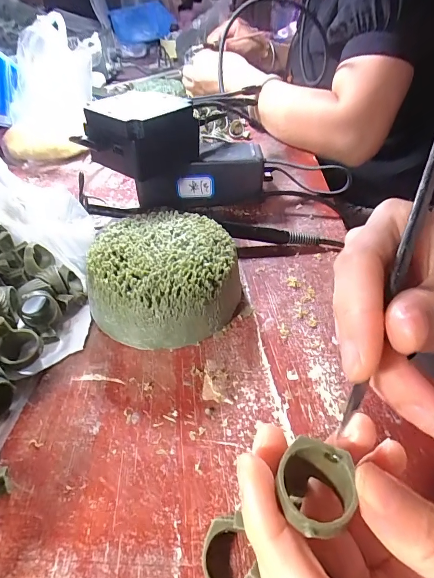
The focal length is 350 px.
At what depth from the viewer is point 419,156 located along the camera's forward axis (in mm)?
573

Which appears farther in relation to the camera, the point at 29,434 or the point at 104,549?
the point at 29,434

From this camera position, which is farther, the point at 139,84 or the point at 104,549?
the point at 139,84

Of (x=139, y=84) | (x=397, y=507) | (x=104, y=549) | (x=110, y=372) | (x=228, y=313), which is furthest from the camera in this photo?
(x=139, y=84)

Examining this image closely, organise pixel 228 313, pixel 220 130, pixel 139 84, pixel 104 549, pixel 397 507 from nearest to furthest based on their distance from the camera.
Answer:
1. pixel 397 507
2. pixel 104 549
3. pixel 228 313
4. pixel 220 130
5. pixel 139 84

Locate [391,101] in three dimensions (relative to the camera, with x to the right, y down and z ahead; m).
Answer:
(0.211, -0.226, 0.426)

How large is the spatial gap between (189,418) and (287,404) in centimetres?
5.6

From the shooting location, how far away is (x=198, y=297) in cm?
21.9

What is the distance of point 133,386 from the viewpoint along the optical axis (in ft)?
0.701

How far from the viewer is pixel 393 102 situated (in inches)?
16.87

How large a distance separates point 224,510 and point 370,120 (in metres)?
0.446

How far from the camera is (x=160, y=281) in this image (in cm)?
21.5

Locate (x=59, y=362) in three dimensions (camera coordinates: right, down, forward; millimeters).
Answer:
(-102, 47, 228)

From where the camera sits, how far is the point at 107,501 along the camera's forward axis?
16.7 cm

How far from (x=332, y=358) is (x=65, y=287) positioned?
0.193 metres

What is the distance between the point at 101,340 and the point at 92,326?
0.015 metres

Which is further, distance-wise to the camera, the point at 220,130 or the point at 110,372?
the point at 220,130

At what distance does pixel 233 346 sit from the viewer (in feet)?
0.773

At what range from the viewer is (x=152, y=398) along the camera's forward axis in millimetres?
207

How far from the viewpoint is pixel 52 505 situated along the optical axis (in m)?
0.166

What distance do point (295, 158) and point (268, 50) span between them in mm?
410

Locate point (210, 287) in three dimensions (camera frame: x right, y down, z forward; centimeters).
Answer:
(-0.4, -0.1, 22.3)

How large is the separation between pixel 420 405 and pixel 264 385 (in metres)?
0.103
